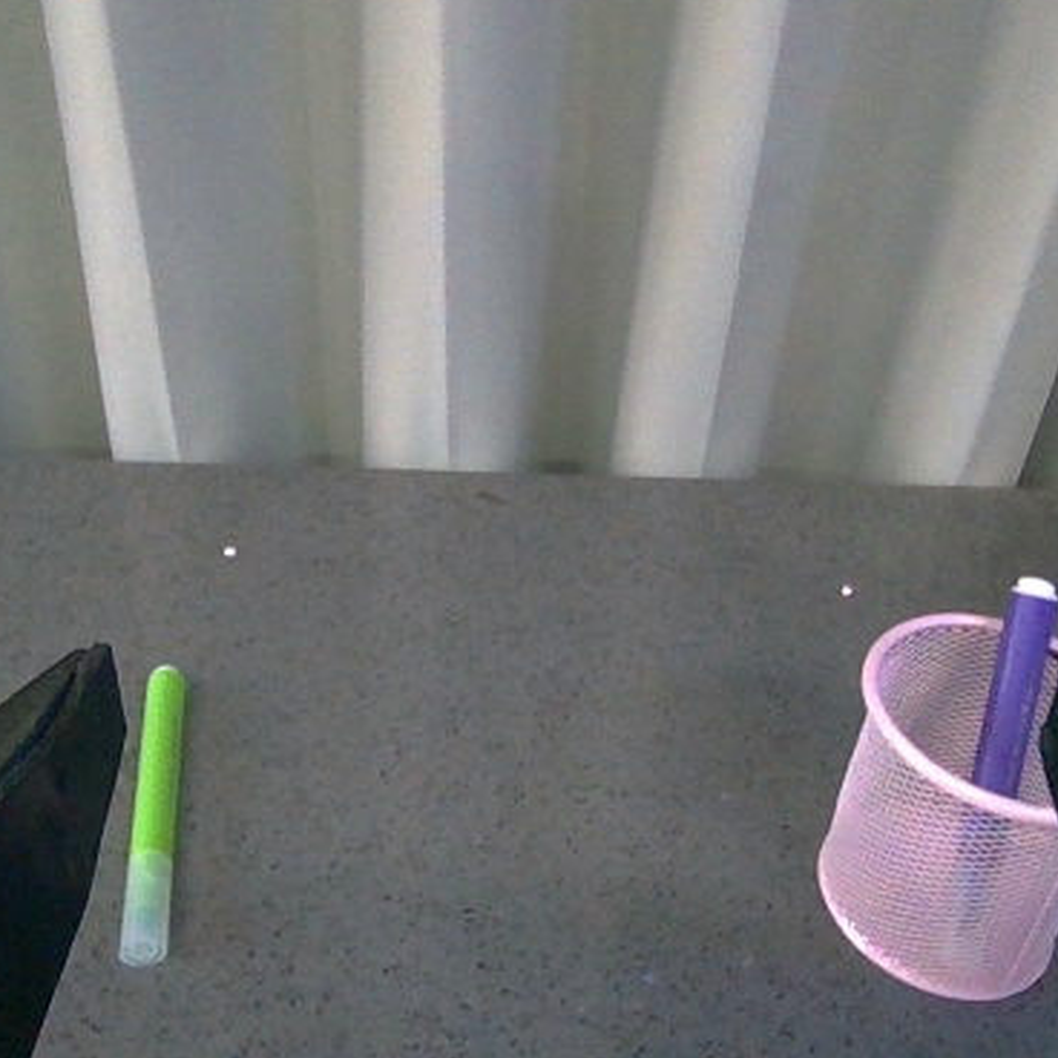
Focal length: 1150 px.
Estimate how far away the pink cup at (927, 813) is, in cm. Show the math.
Physical span: about 12.5 cm
Opposite edges: (879, 641), (979, 998)
Span in pixels = sqrt((979 - 879)^2 + (998 - 641)^2) = 371 px
Depth = focal length * physical span / span in pixels = 1150 * 12.5 / 371 = 38.7 cm
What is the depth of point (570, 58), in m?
0.563
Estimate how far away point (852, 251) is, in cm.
63.3
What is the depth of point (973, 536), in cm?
62.5
